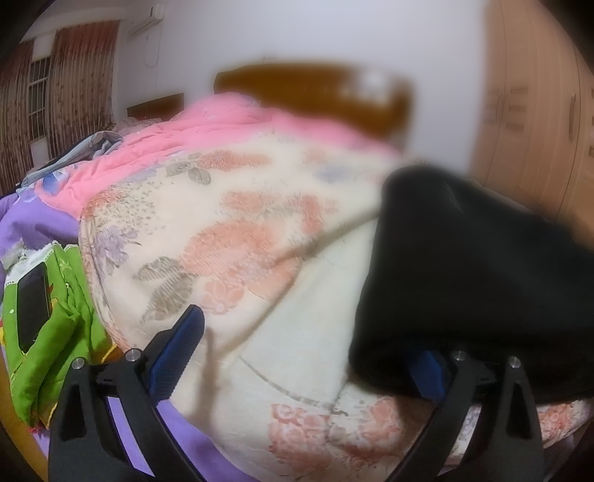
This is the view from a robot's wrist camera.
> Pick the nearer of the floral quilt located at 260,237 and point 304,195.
floral quilt located at 260,237
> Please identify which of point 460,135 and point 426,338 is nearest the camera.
point 426,338
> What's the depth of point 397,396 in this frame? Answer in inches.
3.7
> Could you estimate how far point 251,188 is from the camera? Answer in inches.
11.4
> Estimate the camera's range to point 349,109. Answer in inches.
58.9
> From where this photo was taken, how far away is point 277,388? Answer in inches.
4.0
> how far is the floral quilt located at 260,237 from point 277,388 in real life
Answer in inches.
4.8
